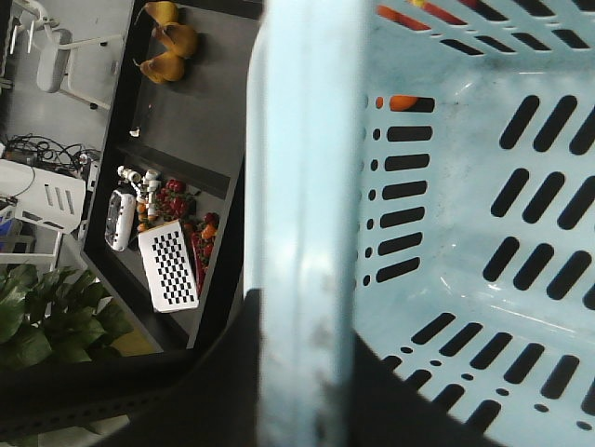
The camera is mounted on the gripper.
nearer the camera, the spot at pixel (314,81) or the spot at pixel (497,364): The spot at pixel (314,81).
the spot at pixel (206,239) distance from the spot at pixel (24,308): 1.294 m.
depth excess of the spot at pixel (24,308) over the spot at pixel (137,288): 0.614 m.
